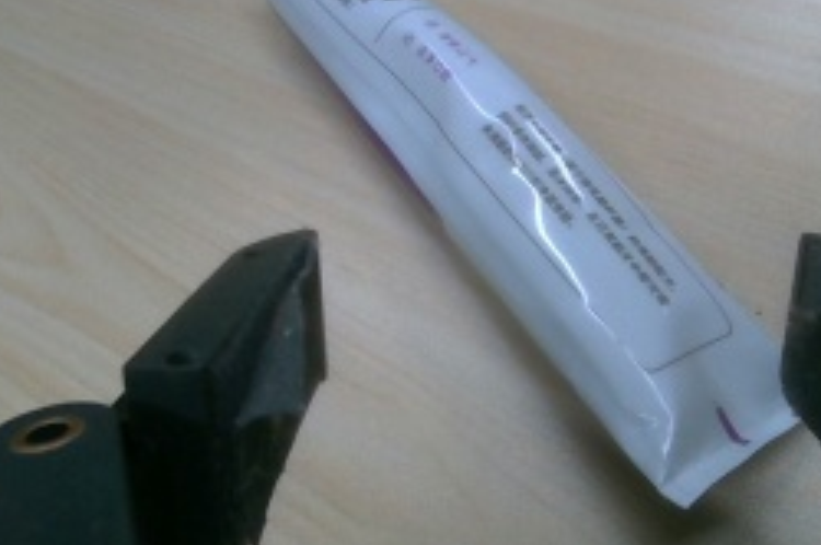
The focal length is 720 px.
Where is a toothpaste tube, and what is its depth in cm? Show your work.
Position in the image: (517, 178)
Opposite edges: (451, 233), (569, 135)
Apparent size = √((569 - 451)² + (233 - 135)²) = 153 px
True size ≈ 3.1 cm
Distance from the camera = focal length · true size / apparent size = 720 · 3.1 / 153 = 14.6 cm
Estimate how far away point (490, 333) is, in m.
0.152
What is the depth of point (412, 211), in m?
0.174
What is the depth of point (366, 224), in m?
0.174
